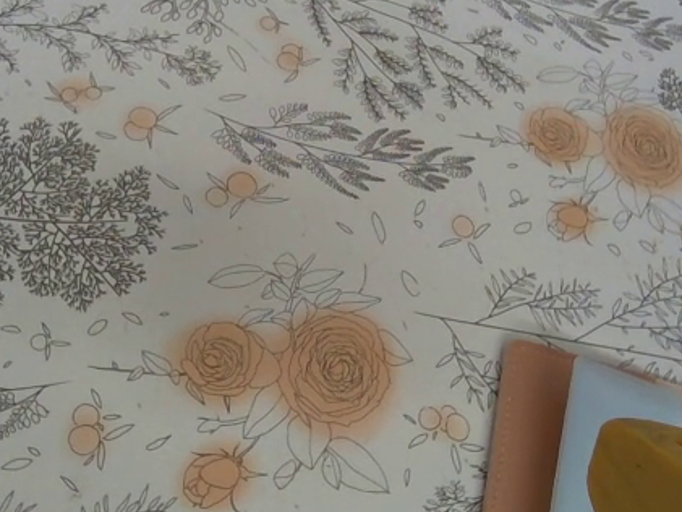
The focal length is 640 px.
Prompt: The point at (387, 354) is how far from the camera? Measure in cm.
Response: Maybe 24.1cm.

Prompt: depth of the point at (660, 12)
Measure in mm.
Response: The point at (660, 12) sits about 321mm away.

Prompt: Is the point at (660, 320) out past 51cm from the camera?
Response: No.

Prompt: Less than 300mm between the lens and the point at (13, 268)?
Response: Yes.

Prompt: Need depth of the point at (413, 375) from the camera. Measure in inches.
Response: About 9.5in.

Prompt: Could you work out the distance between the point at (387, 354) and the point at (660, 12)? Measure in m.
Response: 0.223m or so.

